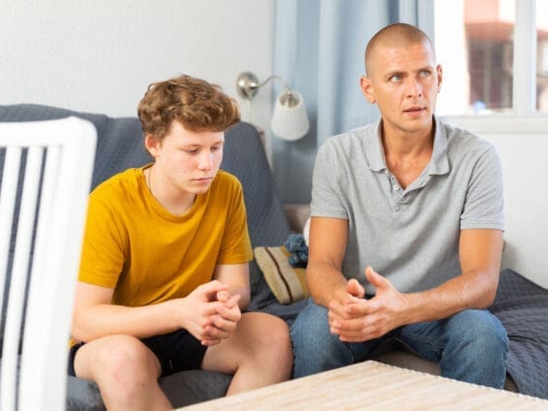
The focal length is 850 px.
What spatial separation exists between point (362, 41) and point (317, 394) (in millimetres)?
1999

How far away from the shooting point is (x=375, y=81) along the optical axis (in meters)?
2.04

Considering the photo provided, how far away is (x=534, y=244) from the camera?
2894 millimetres

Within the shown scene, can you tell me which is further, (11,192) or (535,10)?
(535,10)

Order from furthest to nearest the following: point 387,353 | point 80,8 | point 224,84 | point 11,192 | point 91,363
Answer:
point 224,84 > point 80,8 > point 387,353 > point 91,363 > point 11,192

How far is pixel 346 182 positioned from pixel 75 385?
792 millimetres

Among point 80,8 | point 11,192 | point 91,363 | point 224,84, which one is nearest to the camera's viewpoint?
point 11,192

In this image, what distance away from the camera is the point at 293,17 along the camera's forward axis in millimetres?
3289

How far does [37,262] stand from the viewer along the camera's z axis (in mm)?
933

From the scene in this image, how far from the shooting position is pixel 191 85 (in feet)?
5.75

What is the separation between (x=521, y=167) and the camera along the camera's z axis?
2.91m

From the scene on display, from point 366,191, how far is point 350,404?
79cm

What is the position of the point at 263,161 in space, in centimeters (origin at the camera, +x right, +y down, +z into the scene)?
(-4, -15, 286)

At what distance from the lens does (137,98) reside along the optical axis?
2.89 metres

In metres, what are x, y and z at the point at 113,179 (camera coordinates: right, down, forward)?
(-0.34, -0.06, 1.80)

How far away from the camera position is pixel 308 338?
1.84 meters

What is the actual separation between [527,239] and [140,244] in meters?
1.61

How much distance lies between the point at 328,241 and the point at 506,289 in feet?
2.50

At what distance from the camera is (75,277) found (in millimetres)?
919

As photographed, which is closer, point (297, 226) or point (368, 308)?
point (368, 308)

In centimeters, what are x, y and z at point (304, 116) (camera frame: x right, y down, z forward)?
(11, -33, 319)

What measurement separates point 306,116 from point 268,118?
0.86 ft

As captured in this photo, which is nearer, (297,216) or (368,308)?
(368,308)
